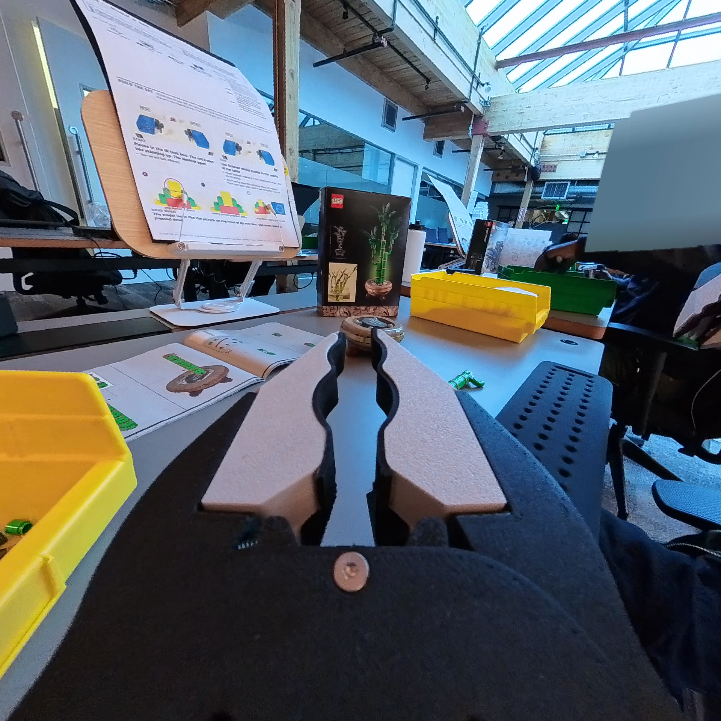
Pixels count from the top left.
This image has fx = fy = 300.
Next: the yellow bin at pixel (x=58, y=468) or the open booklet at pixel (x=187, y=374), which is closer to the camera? The yellow bin.
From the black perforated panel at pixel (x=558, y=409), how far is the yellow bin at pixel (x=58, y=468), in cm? Approx. 43.9 centimeters.
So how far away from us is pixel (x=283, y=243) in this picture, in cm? Approx. 64.0 centimeters.
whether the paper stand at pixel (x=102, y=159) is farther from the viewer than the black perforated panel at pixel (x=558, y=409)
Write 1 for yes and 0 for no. 1
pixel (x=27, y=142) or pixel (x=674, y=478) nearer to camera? Pixel (x=674, y=478).
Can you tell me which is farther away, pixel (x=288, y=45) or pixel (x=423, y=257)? Pixel (x=423, y=257).
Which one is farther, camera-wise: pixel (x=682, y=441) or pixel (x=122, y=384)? Pixel (x=682, y=441).
